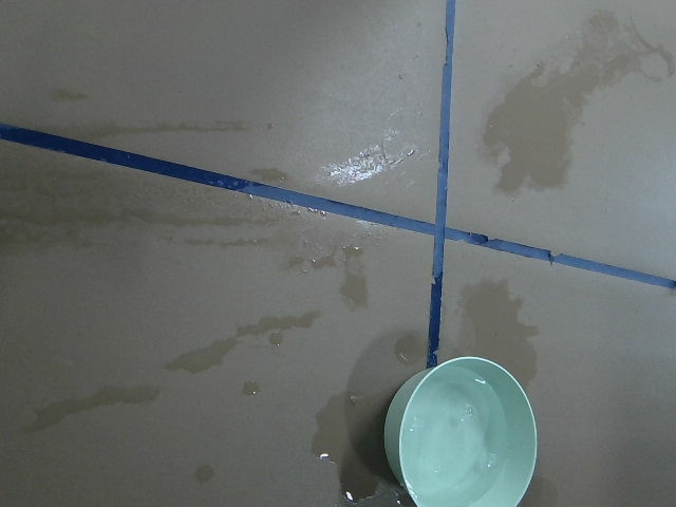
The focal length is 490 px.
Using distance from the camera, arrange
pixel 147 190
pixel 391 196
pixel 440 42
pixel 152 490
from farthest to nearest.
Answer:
pixel 440 42 → pixel 391 196 → pixel 147 190 → pixel 152 490

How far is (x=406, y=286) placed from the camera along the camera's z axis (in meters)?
0.398

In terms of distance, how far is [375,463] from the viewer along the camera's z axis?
365 millimetres

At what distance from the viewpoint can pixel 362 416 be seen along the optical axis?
367mm

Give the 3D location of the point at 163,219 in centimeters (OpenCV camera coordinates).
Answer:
(-11.9, -2.5, 33.4)

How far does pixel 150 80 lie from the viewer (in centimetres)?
34.5

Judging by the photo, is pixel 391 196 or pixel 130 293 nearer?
pixel 130 293

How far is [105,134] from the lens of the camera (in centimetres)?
32.8

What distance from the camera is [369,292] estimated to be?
1.263ft

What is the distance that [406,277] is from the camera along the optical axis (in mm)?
400

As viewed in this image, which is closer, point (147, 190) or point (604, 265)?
point (147, 190)

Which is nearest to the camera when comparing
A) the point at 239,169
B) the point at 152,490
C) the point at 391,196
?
the point at 152,490

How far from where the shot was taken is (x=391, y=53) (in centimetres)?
43.0

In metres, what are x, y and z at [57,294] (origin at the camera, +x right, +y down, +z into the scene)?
(-0.173, 0.023, 0.302)

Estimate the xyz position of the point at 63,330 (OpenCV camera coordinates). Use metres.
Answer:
(-0.168, 0.045, 0.301)

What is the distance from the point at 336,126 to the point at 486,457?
29.0 cm

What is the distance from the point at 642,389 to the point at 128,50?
0.543m

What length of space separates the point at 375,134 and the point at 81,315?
258mm

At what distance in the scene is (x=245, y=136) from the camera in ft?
1.200

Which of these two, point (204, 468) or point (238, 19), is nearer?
point (204, 468)

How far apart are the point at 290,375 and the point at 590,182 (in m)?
0.365

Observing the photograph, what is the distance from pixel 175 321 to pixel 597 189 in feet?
1.403

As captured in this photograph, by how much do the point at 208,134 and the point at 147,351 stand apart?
0.514 feet
